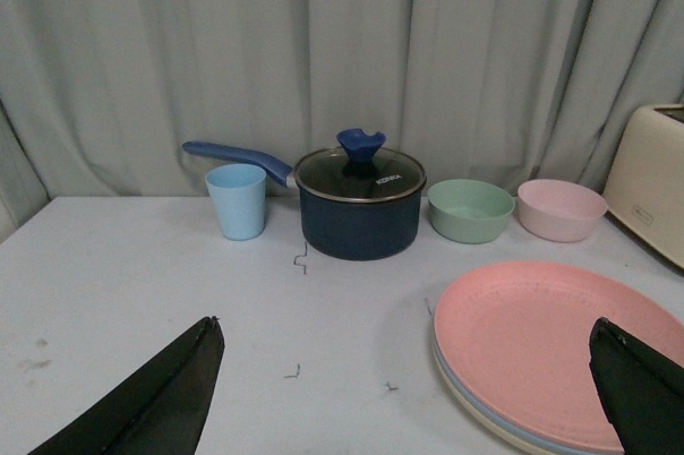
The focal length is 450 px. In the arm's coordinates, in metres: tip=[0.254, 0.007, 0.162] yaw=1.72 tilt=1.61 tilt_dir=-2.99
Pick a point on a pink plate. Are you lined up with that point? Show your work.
Pink plate: pixel (549, 344)
Spot straight below the gripper: below the picture
Offset right in the picture ≈ 0.186 m
Offset up in the picture ≈ 0.249 m
Picture right, in the arm's axes = (cos(yaw), sin(yaw)) = (cos(1.72), sin(1.72)) = (-0.149, 0.989)
Picture up, in the arm's axes = (-sin(yaw), cos(yaw)) = (-0.989, -0.149)
Move = offset right × picture right + offset up × picture up = 0.186 × (-0.149, 0.989) + 0.249 × (-0.989, -0.149) = (-0.274, 0.147) m
New position = tip + move = (0.254, 0.007) + (-0.274, 0.147) = (-0.020, 0.154) m
Length of the move = √((-0.274)² + 0.147²) = 0.311 m
Lined up (within 0.02 m)? 0.311 ≥ 0.02, so no
